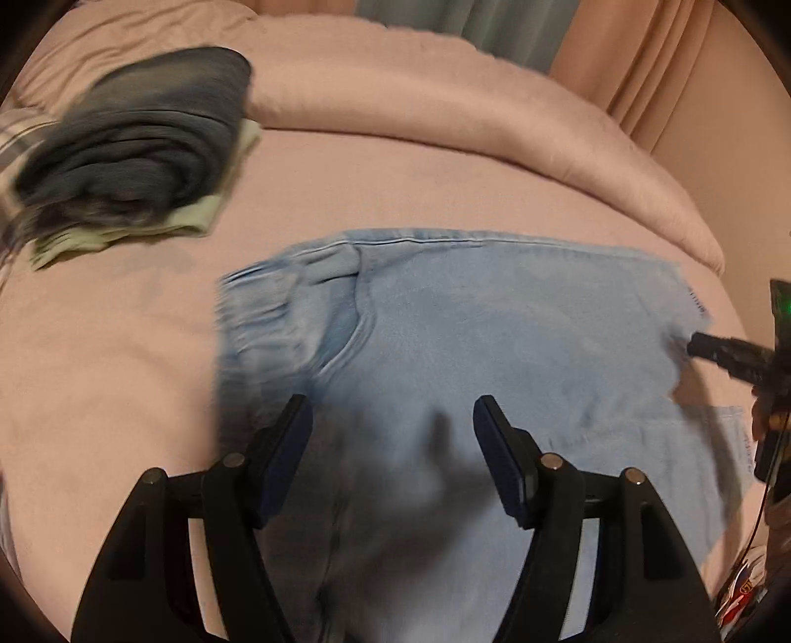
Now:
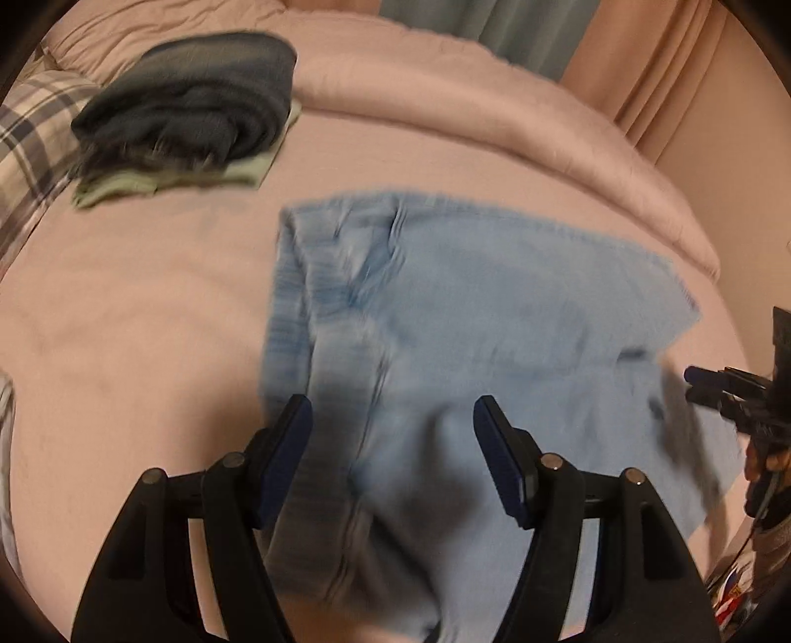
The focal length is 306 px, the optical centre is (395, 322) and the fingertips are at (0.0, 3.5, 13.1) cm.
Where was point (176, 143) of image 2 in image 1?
[110, 199]
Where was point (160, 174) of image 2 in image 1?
[105, 230]
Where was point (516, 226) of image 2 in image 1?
[512, 251]
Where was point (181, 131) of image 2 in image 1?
[111, 185]
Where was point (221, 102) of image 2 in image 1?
[151, 143]
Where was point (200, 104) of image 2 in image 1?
[131, 149]
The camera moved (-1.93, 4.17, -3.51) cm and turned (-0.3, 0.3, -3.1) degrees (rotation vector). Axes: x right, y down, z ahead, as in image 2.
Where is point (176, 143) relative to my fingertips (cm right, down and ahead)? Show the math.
Match in image 1: (110, 199)
Lens distortion: too large to triangulate
Estimated depth ≈ 15.8 cm
Right of the camera ≈ -16.9 cm
Down from the camera ≈ -13.8 cm
Offset = (right, down, depth) - fingertips = (-16.9, -13.8, 15.8) - (0.0, 3.5, 13.1) = (-16.9, -17.3, 2.7) cm
Between the fingers? no
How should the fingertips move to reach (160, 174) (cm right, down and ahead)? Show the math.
Match in image 1: (105, 230)
Lens distortion: too large to triangulate
Estimated depth ≈ 17.7 cm
Right of the camera ≈ -19.9 cm
Down from the camera ≈ -12.5 cm
Offset = (right, down, depth) - fingertips = (-19.9, -12.5, 17.7) - (0.0, 3.5, 13.1) = (-19.9, -16.0, 4.6) cm
Between the fingers? no
